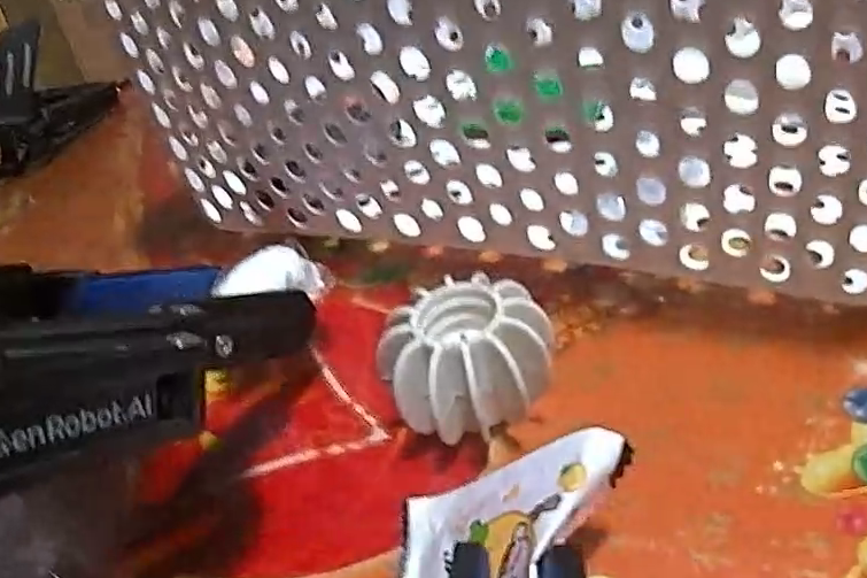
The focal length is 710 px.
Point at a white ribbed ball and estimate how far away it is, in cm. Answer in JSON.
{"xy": [469, 374], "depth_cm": 15.8}
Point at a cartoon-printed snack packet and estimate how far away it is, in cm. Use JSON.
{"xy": [532, 488], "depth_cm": 14.7}
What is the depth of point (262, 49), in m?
0.18
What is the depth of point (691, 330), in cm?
20.2
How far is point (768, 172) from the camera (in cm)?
15.9
